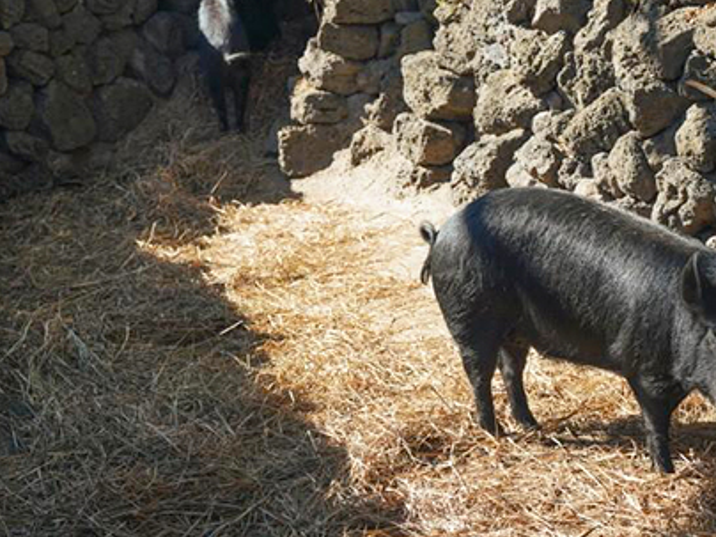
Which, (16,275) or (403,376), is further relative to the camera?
(16,275)

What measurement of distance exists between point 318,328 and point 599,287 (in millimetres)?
2113

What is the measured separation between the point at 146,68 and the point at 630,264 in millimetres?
6001

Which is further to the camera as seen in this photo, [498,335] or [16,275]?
[16,275]

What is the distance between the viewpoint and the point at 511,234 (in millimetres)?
5060

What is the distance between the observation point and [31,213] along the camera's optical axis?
29.1 ft

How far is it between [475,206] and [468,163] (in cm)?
270

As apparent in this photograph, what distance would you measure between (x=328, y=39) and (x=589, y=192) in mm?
2978

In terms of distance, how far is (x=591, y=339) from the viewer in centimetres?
495

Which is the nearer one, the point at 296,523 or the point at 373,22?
the point at 296,523

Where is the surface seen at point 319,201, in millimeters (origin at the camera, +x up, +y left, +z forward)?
(482, 270, 8966)

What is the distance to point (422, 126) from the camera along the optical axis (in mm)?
8294

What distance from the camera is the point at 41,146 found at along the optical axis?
370 inches

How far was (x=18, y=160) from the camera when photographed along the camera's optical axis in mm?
9338

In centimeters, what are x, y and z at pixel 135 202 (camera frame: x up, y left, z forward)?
(46, 154, 879)

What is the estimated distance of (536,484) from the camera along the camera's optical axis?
485cm

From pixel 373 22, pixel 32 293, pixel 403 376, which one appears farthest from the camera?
pixel 373 22

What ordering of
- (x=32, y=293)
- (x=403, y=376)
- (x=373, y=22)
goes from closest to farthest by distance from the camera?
(x=403, y=376) → (x=32, y=293) → (x=373, y=22)

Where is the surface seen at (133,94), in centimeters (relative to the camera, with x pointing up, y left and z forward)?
(135, 174, 986)

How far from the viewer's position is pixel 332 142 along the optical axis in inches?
365

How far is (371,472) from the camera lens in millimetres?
4973

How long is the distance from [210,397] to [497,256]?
60.4 inches

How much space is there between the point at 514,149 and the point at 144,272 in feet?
7.72
